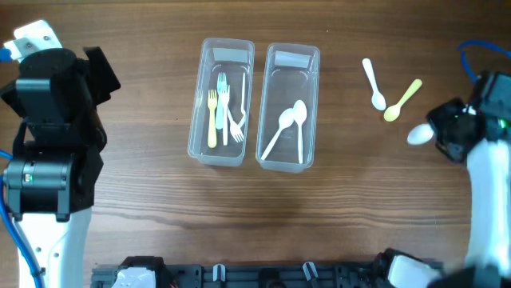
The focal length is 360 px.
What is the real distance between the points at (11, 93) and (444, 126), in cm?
70.0
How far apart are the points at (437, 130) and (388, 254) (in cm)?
25.8
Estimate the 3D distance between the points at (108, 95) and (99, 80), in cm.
2.9
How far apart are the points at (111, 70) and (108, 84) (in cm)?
2.2
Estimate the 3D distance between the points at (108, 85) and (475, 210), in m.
0.544
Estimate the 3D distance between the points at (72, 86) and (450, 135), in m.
0.604
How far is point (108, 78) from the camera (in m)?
0.537
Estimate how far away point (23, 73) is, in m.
0.367
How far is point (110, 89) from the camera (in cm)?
54.9
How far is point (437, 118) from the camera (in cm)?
69.0
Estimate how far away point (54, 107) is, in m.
0.371
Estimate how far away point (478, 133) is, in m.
0.527
